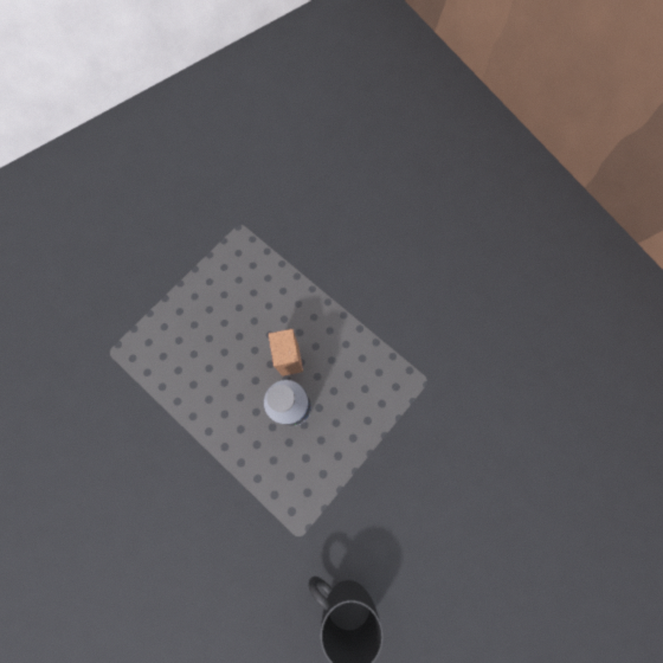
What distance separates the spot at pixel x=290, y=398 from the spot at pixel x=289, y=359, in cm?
approximately 9.0 centimeters

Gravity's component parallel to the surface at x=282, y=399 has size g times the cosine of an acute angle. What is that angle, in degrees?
approximately 90°

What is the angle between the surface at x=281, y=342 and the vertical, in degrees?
approximately 90°

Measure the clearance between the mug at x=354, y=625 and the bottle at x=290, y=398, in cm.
approximately 18.9 centimeters

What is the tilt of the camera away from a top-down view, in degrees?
approximately 14°

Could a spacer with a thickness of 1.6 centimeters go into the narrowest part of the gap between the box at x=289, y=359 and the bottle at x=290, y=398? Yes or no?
yes

